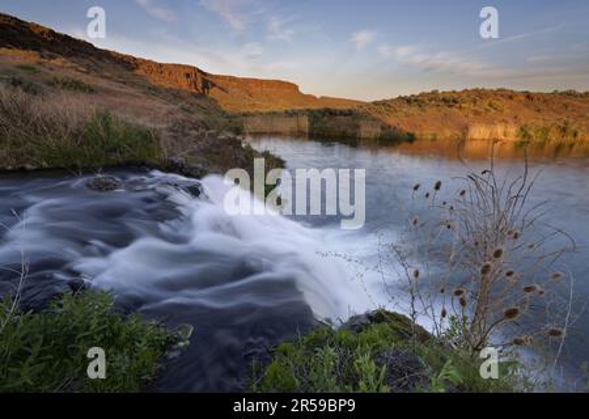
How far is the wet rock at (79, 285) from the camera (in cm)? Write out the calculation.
Opposite edges: (67, 285), (89, 282)
Physical size: about 23.3 cm
Size in the image = sqrt((89 - 67)^2 + (285 - 282)^2) = 22 px
Focal length: about 350 px
Distance from the camera = focal length * physical size / size in the image = 350 * 23.3 / 22 = 370.7 cm
